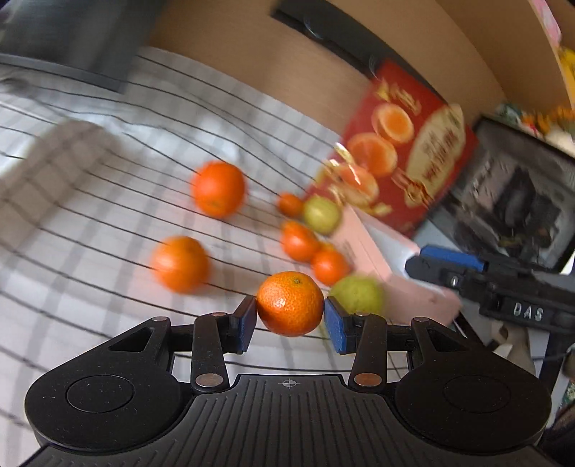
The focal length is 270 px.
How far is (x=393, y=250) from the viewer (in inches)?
21.08

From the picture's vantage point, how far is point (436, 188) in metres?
0.491

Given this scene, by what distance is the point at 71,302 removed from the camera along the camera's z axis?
0.460ft

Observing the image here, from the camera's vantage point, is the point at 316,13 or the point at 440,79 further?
the point at 440,79

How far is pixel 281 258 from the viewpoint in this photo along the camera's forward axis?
1.139 ft

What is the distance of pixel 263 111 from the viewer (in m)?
0.465

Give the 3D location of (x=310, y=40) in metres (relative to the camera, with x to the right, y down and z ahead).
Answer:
(0.042, -0.365, 0.401)

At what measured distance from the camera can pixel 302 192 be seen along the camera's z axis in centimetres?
52.9

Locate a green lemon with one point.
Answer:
(357, 295)

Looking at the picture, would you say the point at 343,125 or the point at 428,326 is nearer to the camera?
the point at 428,326

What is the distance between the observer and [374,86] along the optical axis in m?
0.416

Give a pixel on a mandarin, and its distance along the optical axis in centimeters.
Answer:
(290, 303), 13.5 centimeters

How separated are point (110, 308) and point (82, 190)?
0.520ft

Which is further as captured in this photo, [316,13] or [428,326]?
[316,13]

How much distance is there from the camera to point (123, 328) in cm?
15.4

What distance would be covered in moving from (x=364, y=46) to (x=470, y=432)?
561mm

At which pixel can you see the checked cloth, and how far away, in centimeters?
(72, 230), 18.6 centimeters

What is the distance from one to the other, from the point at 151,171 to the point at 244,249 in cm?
18.3

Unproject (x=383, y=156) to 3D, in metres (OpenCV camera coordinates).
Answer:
(0.175, -0.148, 0.458)

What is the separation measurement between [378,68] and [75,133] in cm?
52.3

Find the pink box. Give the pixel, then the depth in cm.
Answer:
(373, 252), 36.2 cm
